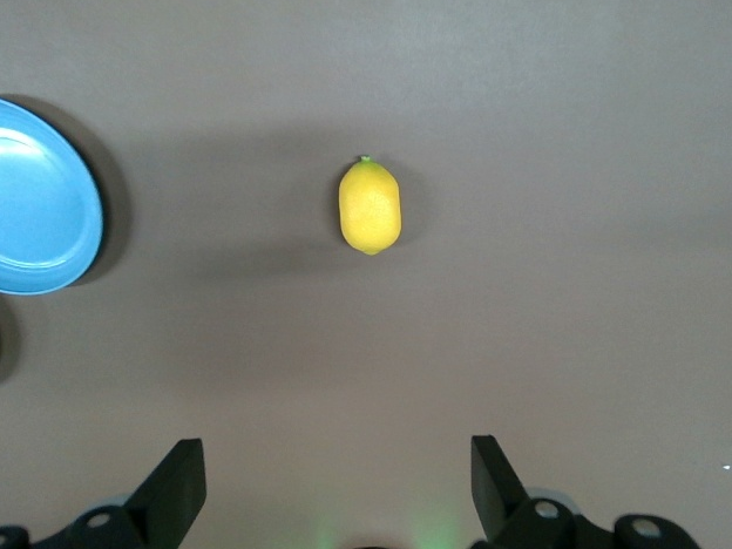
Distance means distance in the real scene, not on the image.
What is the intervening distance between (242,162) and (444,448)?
42.1 centimetres

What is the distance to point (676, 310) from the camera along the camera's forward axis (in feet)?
1.64

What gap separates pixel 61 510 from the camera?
0.63 meters

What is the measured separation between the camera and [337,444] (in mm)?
577

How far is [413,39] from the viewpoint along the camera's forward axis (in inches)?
15.96

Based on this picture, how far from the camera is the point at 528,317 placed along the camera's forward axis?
0.51 meters

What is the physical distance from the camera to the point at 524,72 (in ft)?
1.36

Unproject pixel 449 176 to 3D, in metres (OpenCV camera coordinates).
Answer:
(0.083, -0.097, 0.450)

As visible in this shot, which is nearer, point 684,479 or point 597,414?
point 597,414

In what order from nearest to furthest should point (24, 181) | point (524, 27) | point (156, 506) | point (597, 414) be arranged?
point (156, 506) → point (524, 27) → point (24, 181) → point (597, 414)

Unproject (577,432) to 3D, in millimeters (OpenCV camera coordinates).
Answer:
(267, 199, 566)

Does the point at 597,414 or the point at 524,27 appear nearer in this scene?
the point at 524,27

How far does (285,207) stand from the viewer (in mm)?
464

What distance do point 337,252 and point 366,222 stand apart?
0.08m

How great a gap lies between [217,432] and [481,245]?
39.8cm

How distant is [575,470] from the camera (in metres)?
0.59

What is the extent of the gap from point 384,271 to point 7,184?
15.32 inches

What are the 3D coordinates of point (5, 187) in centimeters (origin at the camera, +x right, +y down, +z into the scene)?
(-36.1, -8.8, 45.2)

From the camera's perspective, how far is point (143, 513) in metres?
0.11

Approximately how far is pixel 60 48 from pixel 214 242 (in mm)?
219

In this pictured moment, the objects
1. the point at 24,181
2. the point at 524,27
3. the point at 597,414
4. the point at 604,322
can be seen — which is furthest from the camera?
the point at 597,414

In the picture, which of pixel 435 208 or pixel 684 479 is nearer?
pixel 435 208

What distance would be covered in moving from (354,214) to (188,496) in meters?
0.30
